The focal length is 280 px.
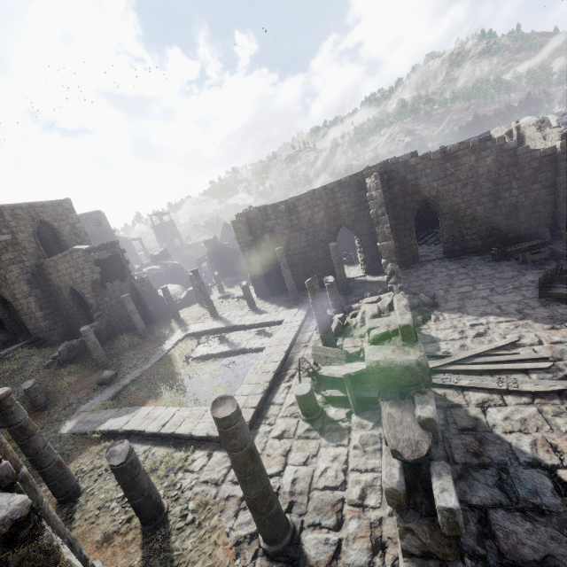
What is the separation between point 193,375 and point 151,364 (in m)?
3.72

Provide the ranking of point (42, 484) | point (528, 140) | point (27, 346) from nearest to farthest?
point (42, 484) → point (528, 140) → point (27, 346)

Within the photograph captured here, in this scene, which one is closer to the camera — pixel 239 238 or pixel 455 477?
pixel 455 477

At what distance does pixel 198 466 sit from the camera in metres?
8.34

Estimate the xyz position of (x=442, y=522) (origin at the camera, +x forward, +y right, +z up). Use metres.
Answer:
(2.72, 1.53, -2.29)

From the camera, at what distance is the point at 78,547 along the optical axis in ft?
15.2

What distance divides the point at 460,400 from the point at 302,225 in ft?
49.9

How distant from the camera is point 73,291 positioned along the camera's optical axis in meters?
20.9

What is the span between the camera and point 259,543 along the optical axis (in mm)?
5906

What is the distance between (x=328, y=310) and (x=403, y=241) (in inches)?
308

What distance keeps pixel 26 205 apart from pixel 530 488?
3052cm

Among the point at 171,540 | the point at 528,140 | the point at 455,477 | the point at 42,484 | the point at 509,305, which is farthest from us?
the point at 528,140

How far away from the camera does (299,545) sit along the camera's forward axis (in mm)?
5641

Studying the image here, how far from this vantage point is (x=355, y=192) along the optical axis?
1869 cm

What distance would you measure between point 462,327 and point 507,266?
6.69m

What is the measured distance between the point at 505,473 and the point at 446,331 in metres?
5.81

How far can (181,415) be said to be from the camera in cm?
1036

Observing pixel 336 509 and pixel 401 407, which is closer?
pixel 401 407

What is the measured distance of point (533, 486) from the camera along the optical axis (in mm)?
5359

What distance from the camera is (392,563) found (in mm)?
4898

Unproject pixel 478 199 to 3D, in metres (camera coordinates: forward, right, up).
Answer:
(16.80, 11.57, 4.96)

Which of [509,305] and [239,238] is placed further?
[239,238]

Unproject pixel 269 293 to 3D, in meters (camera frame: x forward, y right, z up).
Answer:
(22.84, -1.11, -0.82)
